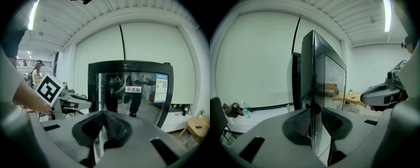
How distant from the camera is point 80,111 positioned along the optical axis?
4.347 ft

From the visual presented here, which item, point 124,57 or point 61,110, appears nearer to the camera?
point 61,110

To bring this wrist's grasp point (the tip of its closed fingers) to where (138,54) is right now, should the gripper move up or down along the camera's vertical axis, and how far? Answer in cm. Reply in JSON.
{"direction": "up", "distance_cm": 62.4}

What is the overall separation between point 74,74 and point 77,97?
187.6cm

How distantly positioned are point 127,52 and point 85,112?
172.9cm

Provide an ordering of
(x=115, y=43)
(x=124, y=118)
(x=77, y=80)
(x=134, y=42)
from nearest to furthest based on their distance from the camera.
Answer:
(x=124, y=118) < (x=134, y=42) < (x=115, y=43) < (x=77, y=80)

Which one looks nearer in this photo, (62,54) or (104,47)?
(104,47)

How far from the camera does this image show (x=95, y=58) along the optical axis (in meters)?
1.168

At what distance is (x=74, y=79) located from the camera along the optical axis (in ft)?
5.646

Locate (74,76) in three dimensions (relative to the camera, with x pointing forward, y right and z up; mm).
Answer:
(1707, -1157, 341)

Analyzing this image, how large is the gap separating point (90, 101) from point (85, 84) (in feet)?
4.283

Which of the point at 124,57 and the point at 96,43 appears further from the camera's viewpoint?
the point at 96,43

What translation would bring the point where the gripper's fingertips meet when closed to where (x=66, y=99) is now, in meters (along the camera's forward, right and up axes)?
(0.020, -0.110, 0.009)

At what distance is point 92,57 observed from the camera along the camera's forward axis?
1219mm

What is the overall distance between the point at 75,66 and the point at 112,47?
1.448 meters

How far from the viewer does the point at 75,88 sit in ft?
5.703

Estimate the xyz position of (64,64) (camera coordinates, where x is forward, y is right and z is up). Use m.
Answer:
(1.753, -1.782, 0.921)

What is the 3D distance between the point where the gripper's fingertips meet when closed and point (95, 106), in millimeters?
99

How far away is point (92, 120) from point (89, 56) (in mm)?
1557

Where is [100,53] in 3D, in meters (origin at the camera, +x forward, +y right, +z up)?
(1.086, -0.093, 0.777)

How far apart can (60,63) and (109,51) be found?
287.6cm

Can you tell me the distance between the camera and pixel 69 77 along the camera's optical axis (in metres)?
1.615

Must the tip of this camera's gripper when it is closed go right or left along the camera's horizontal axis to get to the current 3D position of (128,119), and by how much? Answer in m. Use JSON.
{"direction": "right", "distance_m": 0.045}

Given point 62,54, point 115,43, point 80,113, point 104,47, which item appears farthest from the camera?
point 62,54

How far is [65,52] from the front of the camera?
1.763m

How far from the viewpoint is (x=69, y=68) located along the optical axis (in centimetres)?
155.7

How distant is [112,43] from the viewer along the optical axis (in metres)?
0.926
